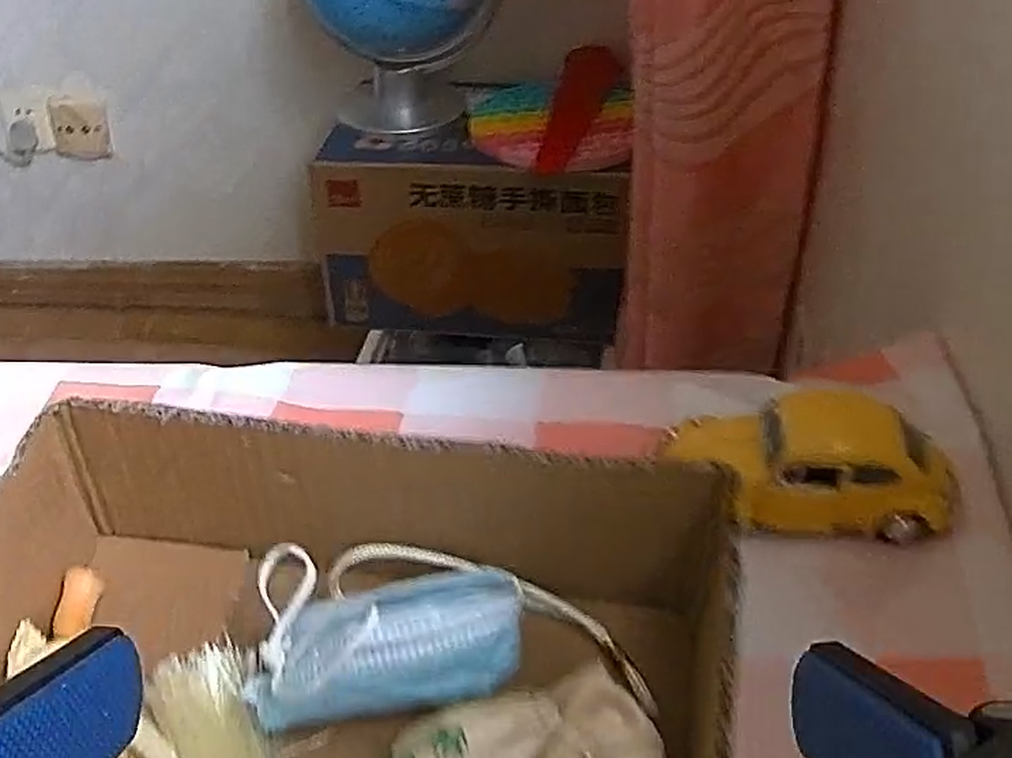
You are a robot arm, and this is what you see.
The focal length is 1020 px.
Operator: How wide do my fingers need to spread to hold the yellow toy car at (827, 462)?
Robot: A gripper closing on the yellow toy car at (827, 462) needs an opening of about 53 millimetres.
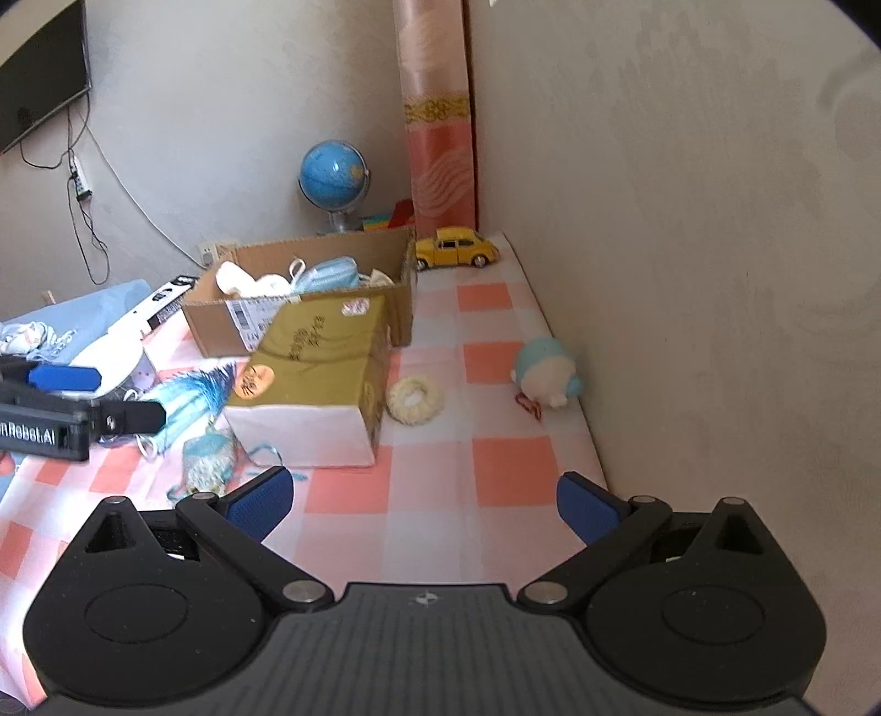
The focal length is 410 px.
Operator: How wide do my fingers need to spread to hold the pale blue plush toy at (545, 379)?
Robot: A gripper closing on the pale blue plush toy at (545, 379) needs an opening of about 45 millimetres.
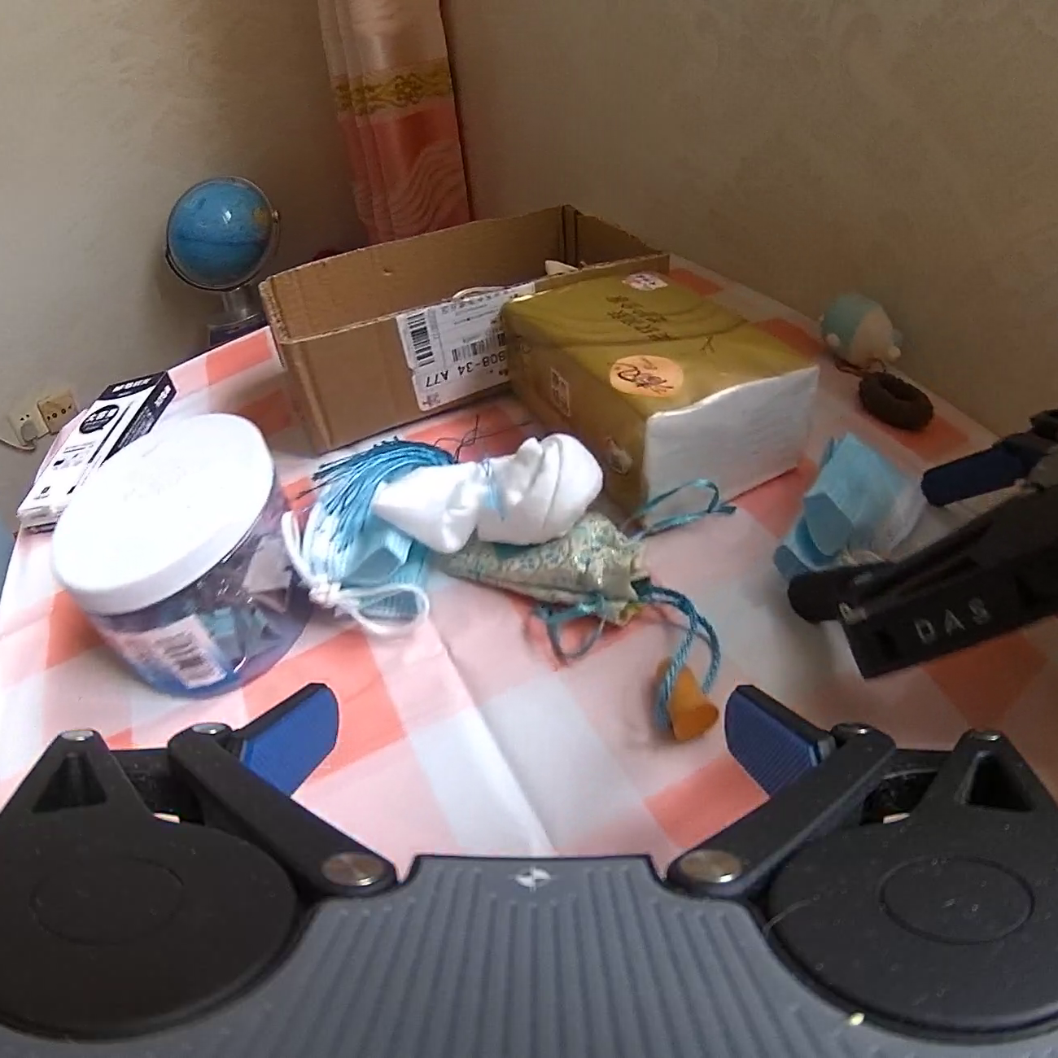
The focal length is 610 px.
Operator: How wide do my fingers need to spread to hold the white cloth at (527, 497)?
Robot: A gripper closing on the white cloth at (527, 497) needs an opening of about 31 millimetres.
